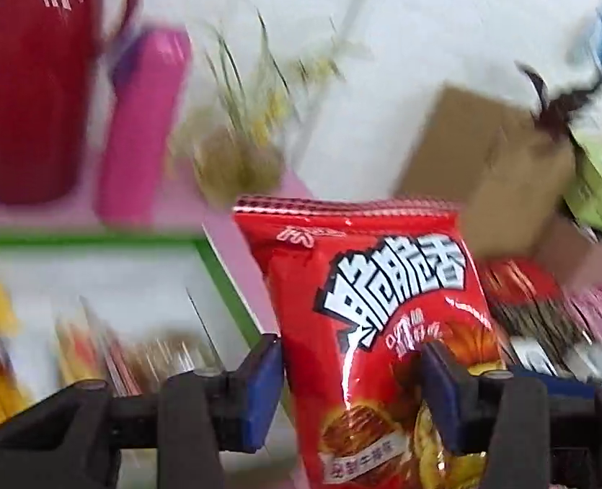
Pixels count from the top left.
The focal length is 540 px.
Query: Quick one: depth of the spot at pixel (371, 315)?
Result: 14.5 centimetres
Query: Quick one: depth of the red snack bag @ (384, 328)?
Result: 14.4 centimetres
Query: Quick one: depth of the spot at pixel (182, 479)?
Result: 6.8 centimetres
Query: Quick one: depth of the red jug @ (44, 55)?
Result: 41.6 centimetres
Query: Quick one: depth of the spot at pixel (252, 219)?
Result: 15.8 centimetres
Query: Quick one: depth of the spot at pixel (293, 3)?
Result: 60.8 centimetres
